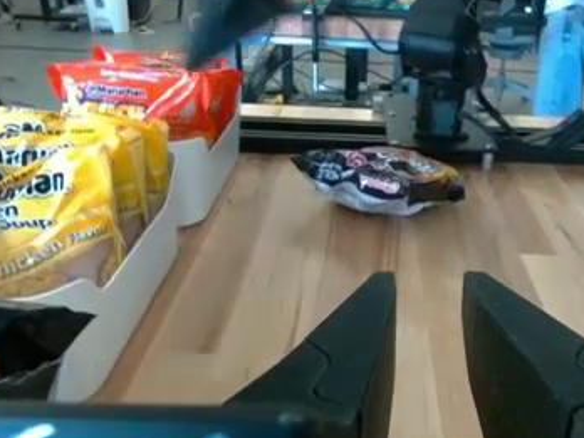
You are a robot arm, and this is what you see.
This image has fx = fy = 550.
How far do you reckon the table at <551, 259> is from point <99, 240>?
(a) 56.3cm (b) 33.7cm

(b)

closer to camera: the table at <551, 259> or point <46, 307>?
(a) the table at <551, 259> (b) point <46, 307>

(b)

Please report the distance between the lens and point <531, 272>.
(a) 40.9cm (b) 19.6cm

(a)

